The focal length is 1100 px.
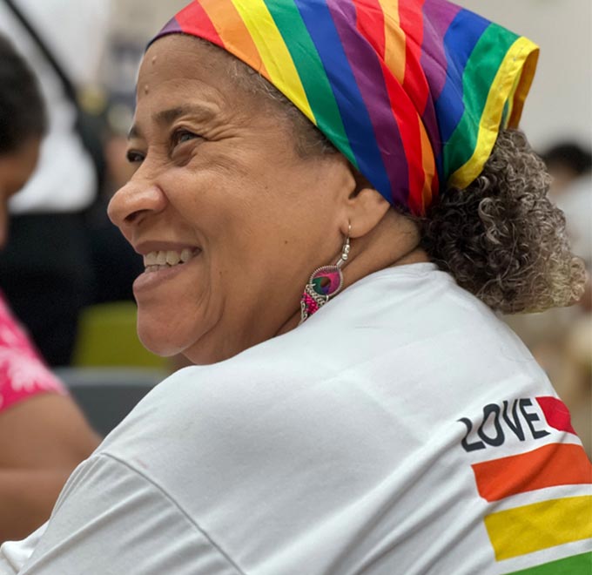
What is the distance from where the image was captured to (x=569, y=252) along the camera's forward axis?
5.39 ft

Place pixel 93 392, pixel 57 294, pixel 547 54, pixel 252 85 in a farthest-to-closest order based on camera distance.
1. pixel 547 54
2. pixel 57 294
3. pixel 93 392
4. pixel 252 85

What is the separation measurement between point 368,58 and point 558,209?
39 cm

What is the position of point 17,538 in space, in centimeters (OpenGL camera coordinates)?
(-52, -47, -204)

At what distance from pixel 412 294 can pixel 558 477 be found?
0.29m

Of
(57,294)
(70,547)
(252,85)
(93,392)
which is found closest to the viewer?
(70,547)

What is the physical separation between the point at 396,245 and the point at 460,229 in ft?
0.31

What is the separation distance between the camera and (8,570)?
1454 mm

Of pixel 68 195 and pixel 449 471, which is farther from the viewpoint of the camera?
pixel 68 195

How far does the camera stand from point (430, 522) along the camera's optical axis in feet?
3.97

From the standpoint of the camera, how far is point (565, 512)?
1.31 meters

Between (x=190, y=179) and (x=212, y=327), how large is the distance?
0.21m

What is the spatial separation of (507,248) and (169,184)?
476 millimetres

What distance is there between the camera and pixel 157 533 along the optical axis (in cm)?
116

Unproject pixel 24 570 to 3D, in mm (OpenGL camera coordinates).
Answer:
(-308, -321, -1252)

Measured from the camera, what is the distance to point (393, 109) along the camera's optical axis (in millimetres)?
1457

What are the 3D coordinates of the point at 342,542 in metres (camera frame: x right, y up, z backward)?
(0.05, -0.26, -1.15)

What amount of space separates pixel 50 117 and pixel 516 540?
111 inches

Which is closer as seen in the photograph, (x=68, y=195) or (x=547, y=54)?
(x=68, y=195)

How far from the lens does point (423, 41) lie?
1.50 metres

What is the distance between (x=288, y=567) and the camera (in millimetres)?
1132

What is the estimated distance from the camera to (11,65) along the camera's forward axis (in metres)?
2.46
